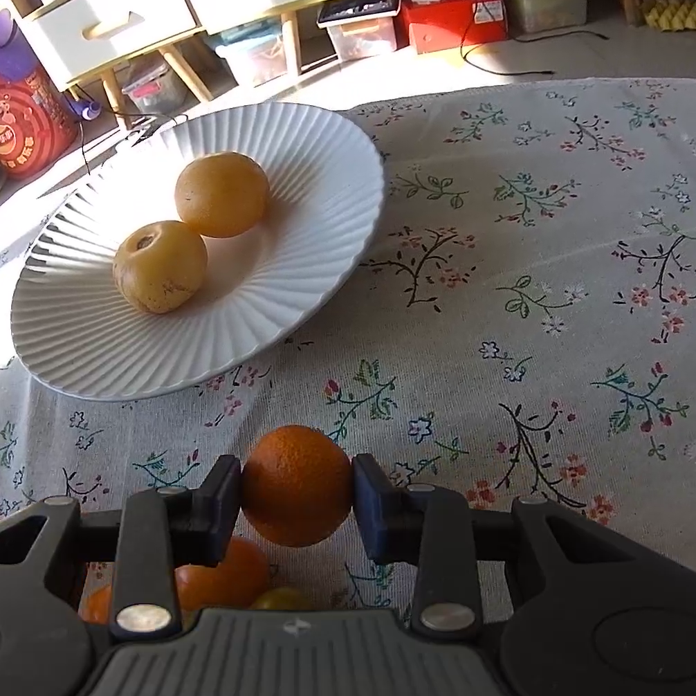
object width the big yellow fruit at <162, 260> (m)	0.05
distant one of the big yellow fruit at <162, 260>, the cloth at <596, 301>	big yellow fruit
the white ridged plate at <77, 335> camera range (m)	0.24
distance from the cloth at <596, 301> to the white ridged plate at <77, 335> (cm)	24
